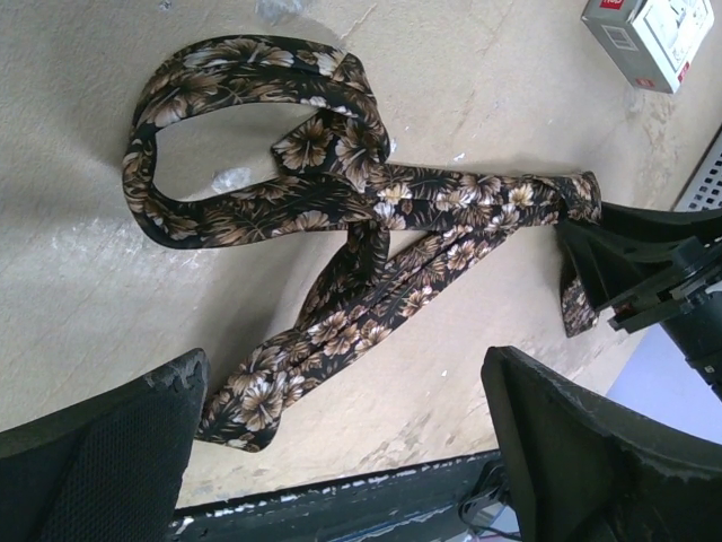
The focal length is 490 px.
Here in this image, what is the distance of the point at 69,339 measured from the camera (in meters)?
0.187

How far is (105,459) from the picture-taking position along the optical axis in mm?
94

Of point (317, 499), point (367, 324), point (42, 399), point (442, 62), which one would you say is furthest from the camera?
point (317, 499)

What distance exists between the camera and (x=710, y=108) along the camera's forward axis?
1.592ft

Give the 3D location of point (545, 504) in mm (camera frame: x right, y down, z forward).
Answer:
(43, 54, 109)

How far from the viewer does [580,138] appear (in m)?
0.351

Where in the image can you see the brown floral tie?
(437, 192)

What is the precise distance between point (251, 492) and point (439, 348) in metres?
0.163

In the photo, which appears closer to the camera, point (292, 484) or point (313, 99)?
point (313, 99)

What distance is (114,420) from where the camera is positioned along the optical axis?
9.7cm

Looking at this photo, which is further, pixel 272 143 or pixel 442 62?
pixel 442 62

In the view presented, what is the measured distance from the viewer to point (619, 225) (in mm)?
352

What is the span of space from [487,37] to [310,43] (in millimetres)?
126

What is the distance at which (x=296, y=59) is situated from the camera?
0.501 ft

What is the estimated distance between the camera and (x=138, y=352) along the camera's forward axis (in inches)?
8.17

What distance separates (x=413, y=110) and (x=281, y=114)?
73mm

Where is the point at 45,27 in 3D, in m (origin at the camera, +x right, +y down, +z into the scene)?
(-0.090, -0.069, 0.141)

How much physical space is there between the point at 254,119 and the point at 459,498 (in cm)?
49.0
